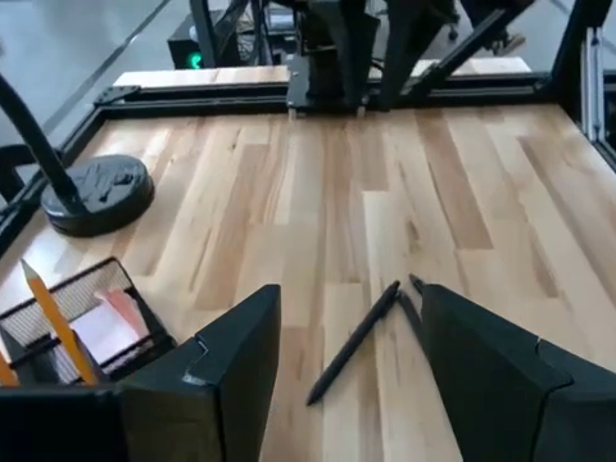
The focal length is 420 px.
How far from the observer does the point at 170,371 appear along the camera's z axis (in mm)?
62

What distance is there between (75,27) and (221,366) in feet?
15.523

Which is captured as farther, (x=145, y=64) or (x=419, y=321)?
(x=145, y=64)

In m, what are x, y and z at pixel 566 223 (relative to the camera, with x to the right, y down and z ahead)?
(0.289, -0.008, 0.451)

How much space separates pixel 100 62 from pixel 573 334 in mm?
3659

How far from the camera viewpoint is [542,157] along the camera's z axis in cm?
54.3

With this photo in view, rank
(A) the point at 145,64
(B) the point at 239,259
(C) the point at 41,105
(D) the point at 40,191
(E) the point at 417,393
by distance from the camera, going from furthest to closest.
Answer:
1. (A) the point at 145,64
2. (C) the point at 41,105
3. (D) the point at 40,191
4. (B) the point at 239,259
5. (E) the point at 417,393

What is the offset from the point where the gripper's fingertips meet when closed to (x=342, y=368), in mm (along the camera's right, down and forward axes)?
(15, 97, 240)

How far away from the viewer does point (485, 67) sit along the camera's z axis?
2.434 feet

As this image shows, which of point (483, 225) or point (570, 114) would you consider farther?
point (570, 114)

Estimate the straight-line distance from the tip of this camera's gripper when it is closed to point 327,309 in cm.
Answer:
29.0

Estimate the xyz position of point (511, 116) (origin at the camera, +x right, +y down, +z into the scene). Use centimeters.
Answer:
(31.1, -17.5, 62.3)

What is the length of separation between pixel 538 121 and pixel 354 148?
283 mm

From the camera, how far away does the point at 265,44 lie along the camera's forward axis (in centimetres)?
241.7

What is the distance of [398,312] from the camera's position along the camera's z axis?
0.385 metres

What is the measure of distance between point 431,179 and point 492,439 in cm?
48.3

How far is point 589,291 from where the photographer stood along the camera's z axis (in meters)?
0.384

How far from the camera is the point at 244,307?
0.090 meters

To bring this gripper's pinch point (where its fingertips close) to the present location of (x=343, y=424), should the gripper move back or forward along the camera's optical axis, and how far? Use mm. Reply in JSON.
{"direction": "forward", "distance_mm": 208}

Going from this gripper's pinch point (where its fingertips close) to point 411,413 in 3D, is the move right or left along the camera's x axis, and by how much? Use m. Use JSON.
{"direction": "right", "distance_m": 0.067}

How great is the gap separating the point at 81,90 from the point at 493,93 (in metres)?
2.990

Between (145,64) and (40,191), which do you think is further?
(145,64)

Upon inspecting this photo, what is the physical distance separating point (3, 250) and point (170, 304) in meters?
0.229

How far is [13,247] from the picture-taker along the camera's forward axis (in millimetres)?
490

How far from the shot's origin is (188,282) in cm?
43.1

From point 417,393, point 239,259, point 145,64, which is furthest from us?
point 145,64

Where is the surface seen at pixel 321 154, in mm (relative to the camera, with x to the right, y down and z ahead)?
(19, -107, 583)
